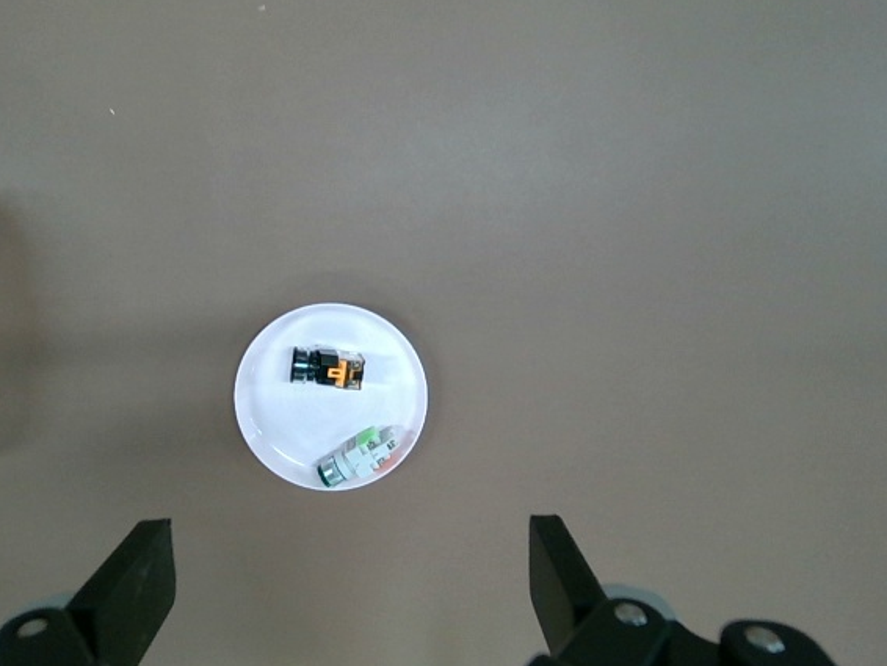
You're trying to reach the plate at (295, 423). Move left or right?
Left.

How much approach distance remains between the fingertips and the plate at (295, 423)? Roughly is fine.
43 cm.

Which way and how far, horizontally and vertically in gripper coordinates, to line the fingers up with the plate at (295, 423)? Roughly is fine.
8 cm left, then 10 cm down.

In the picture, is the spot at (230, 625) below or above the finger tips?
Below.

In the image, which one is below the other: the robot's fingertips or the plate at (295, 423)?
The robot's fingertips.

